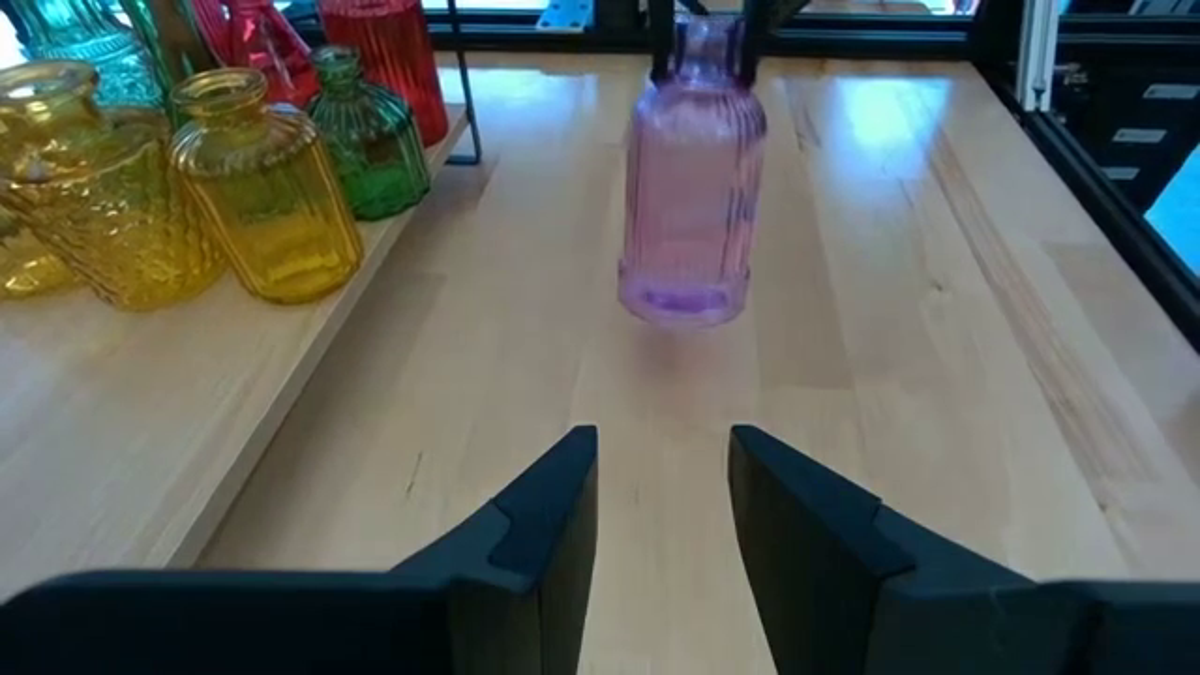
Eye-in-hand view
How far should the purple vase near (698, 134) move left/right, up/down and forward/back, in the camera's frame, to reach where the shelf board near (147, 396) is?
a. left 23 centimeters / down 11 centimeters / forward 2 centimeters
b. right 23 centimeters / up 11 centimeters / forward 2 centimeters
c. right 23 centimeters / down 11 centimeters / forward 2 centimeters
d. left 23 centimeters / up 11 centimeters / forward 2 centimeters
a. left 23 centimeters / down 11 centimeters / forward 2 centimeters

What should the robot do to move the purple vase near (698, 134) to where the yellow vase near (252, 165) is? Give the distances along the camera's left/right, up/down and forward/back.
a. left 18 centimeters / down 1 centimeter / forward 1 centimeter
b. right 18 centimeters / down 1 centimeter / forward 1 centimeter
a. left 18 centimeters / down 1 centimeter / forward 1 centimeter

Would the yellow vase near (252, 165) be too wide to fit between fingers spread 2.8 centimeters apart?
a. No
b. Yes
b. Yes

